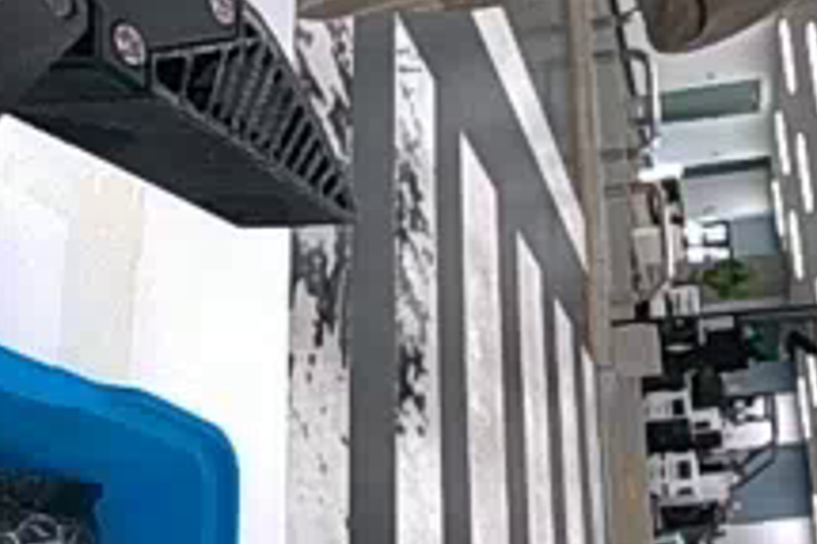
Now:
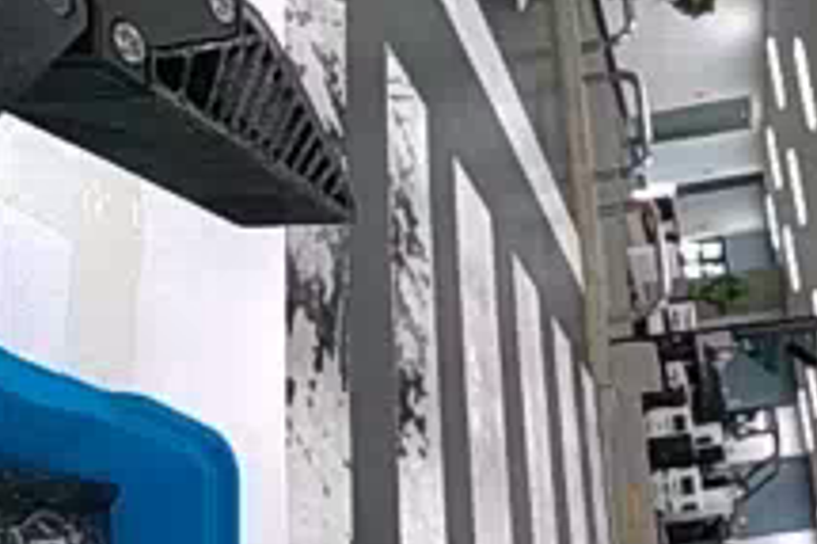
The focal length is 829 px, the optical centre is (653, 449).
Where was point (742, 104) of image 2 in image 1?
[753, 87]
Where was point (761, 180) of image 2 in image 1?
[769, 165]
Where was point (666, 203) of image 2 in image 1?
[672, 185]
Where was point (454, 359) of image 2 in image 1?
[454, 338]
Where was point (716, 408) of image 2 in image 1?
[715, 394]
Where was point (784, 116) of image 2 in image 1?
[795, 100]
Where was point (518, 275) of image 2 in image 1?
[522, 254]
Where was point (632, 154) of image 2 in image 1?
[640, 134]
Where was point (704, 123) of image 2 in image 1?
[714, 105]
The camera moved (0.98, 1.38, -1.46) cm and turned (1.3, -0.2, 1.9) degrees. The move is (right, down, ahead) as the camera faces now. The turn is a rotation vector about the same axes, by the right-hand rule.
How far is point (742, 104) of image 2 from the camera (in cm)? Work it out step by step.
Match in image 1: (753, 87)
Lens distortion: small
Without the rotation = (753, 87) rotated by (-1.3, 0.2, -1.9) degrees = (743, 106)
Parallax in y = 106 - 104 = 2 px, too small to triangulate
Depth ≈ 638.2 cm
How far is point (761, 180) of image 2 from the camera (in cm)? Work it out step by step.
Match in image 1: (769, 165)
Lens distortion: small
Without the rotation = (769, 165) rotated by (-1.3, 0.2, -1.9) degrees = (762, 182)
Parallax in y = 182 - 180 = 2 px, too small to triangulate
Depth ≈ 637.4 cm
